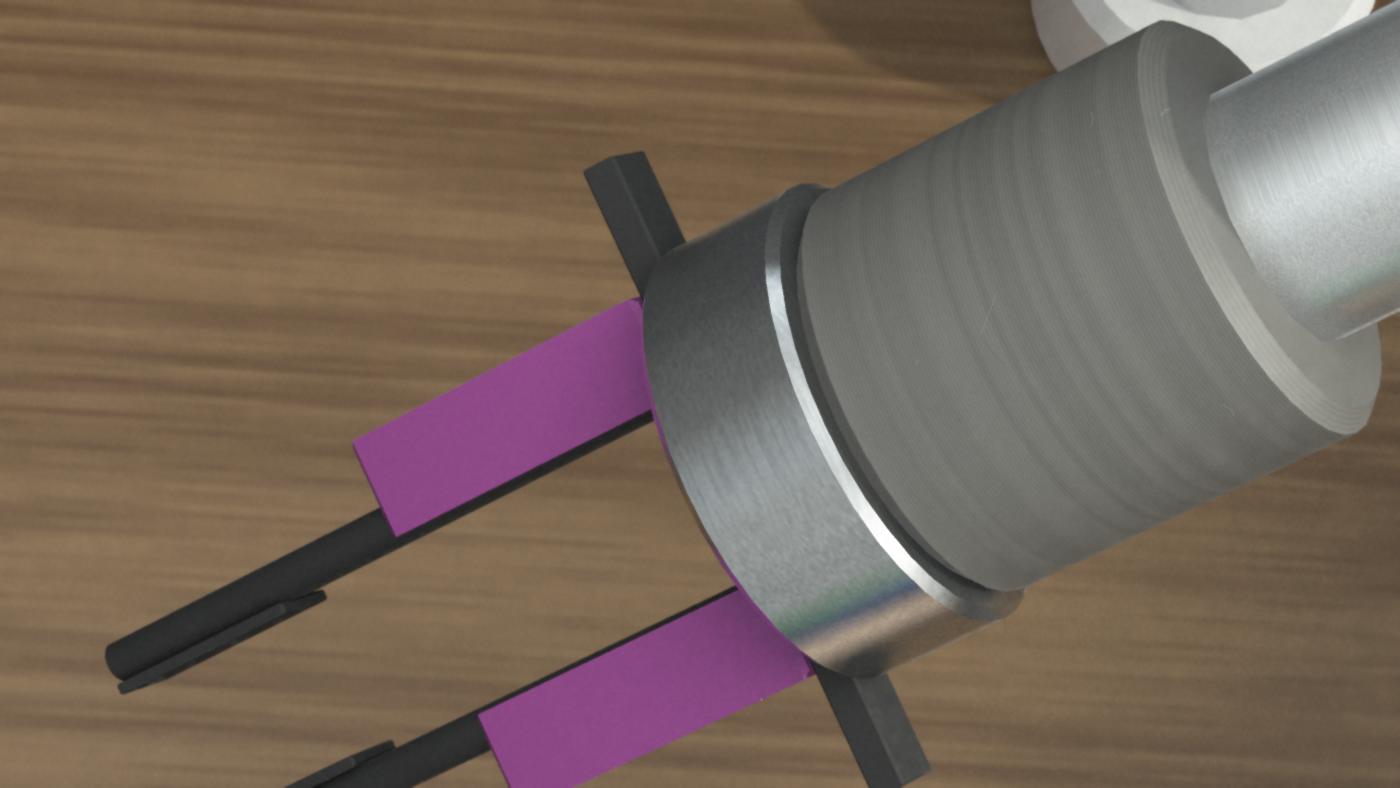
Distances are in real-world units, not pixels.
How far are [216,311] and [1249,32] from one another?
0.714 ft

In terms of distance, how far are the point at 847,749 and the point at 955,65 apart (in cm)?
15.4

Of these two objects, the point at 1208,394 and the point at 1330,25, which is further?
the point at 1330,25

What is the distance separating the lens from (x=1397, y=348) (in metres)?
0.99

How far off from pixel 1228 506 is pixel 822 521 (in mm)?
288

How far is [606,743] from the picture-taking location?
2.446 ft

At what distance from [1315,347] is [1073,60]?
1.008 feet

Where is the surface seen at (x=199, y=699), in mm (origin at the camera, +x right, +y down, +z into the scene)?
(-98, 60, 933)

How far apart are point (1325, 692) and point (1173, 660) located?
3.1 cm

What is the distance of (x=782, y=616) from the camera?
0.71 metres

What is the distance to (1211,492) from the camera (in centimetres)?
70.1

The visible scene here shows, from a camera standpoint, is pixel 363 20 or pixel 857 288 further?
pixel 363 20

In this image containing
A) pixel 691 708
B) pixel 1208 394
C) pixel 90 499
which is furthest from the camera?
pixel 90 499

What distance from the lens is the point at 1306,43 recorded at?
97.4cm

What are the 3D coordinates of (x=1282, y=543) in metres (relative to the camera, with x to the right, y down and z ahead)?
(0.118, 0.030, 0.969)

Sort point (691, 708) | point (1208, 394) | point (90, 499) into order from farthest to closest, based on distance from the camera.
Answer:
1. point (90, 499)
2. point (691, 708)
3. point (1208, 394)

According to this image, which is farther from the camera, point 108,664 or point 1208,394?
point 108,664

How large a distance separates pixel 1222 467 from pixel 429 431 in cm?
13.2

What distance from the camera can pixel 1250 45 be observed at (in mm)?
973

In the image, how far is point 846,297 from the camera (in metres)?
0.70

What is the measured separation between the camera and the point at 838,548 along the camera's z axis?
700mm

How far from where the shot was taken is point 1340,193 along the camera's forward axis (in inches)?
26.61

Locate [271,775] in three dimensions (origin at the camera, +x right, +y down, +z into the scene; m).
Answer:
(-0.083, 0.074, 0.928)
